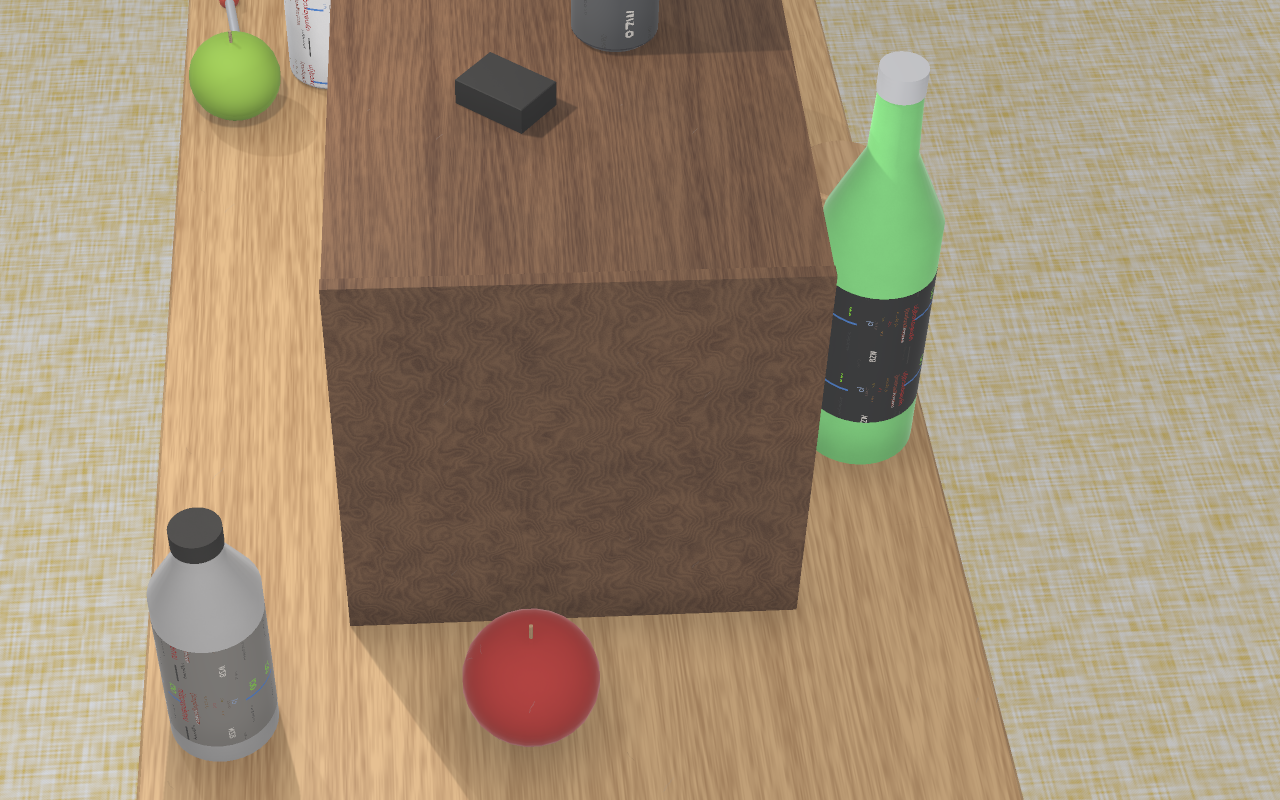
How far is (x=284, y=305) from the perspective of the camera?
1627 mm

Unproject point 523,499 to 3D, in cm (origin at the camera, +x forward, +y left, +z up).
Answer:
(135.3, 6.9, -5.9)

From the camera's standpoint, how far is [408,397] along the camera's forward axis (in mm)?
1286

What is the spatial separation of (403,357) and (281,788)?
10.71 inches

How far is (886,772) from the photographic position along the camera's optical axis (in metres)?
1.36

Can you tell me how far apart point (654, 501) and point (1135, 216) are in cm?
156.9

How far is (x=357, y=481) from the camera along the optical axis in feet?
4.37

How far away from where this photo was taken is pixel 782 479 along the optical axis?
1.36 metres

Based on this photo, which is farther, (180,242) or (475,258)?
(180,242)

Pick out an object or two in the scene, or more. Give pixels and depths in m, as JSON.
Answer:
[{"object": "bottle", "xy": [212, 641], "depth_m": 1.271}]

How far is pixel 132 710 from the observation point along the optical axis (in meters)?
2.22

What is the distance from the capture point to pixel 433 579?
1.40 m

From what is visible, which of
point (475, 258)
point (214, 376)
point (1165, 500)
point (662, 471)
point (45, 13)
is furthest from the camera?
point (45, 13)

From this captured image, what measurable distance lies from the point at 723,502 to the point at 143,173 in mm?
1599

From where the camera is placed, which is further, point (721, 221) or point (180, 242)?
point (180, 242)

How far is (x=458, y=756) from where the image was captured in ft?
4.45

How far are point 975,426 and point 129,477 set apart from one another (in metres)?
0.92

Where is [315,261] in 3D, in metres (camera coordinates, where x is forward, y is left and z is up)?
(1.661, 0.235, 0.100)
